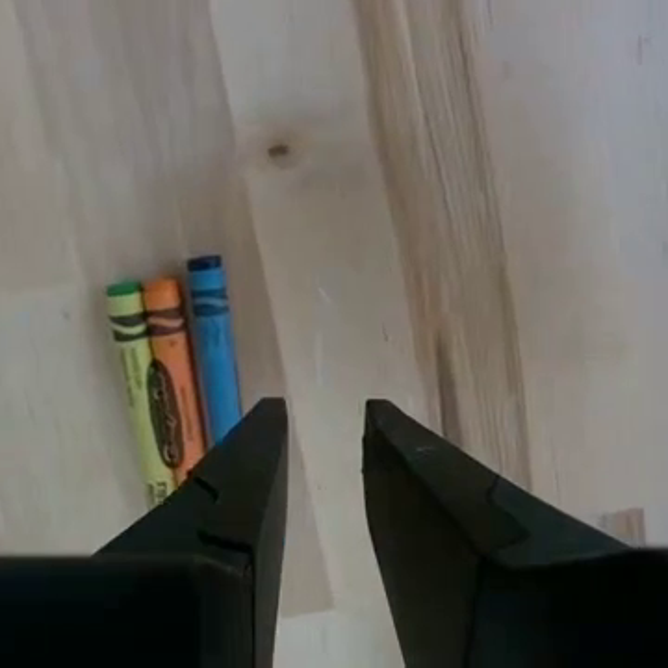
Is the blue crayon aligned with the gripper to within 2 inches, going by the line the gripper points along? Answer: Yes
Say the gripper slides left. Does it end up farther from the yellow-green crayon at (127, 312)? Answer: No
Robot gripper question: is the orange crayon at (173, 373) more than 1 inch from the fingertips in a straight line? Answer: Yes
